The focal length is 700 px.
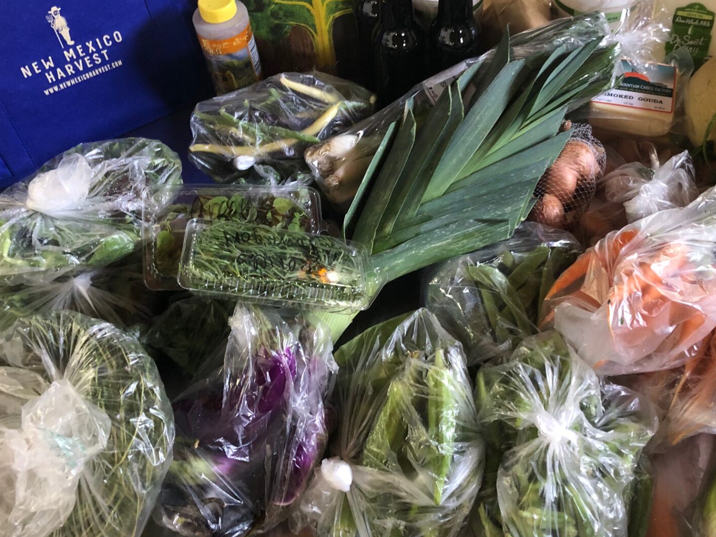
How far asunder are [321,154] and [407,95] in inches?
5.7

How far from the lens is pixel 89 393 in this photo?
0.69 m

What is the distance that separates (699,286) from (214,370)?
0.52 metres

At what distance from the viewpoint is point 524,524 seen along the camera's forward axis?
665mm

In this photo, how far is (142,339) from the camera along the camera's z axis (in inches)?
32.6

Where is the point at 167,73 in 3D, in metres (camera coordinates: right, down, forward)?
(-0.29, -0.30, 1.06)

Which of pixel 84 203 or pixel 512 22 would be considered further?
pixel 512 22

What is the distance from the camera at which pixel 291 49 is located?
1053 millimetres

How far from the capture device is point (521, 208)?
85cm

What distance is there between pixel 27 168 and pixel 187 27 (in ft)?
1.02

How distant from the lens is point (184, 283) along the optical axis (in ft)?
2.38

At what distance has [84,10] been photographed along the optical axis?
93cm

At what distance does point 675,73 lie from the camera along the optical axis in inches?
38.6

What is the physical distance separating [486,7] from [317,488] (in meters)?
0.80

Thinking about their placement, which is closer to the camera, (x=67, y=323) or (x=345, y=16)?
(x=67, y=323)

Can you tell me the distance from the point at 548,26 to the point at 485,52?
10 centimetres

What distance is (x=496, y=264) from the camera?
33.5 inches

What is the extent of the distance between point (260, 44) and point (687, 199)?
65cm

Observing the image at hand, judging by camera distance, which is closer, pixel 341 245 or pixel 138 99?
pixel 341 245

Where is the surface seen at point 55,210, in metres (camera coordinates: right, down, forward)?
(-0.33, -0.06, 0.78)

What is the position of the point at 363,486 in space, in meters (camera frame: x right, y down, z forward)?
(0.01, 0.22, 0.72)
